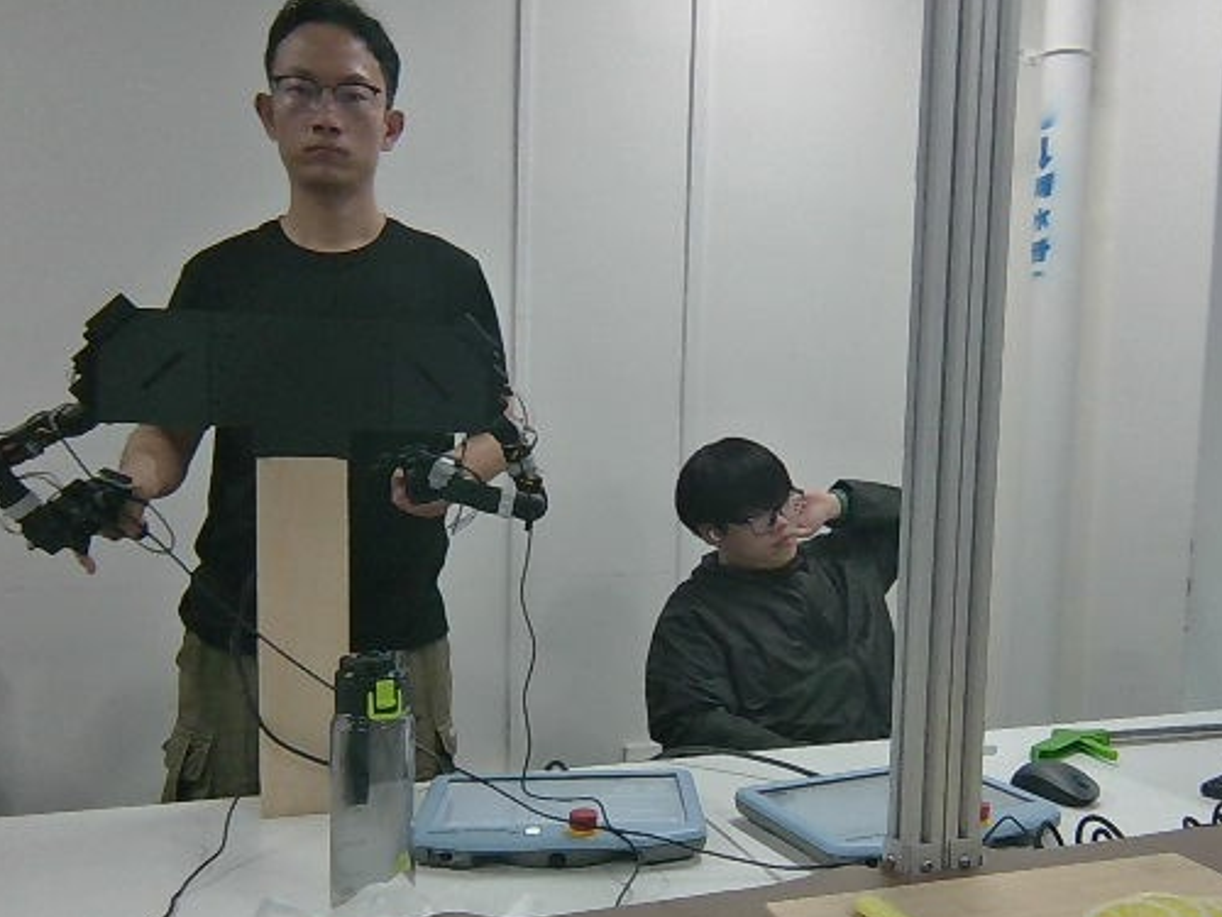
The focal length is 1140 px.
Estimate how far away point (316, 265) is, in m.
1.624
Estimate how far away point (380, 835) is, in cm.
94.6
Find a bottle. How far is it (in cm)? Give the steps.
Position in the image: (372, 729)
Edges: (331, 778), (411, 778)
Size in pixels = 411 - 331 = 80 px
True size: about 6.5 cm
Distance = focal length * true size / size in pixels = 1140 * 6.5 / 80 = 92.6 cm
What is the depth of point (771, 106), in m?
2.798
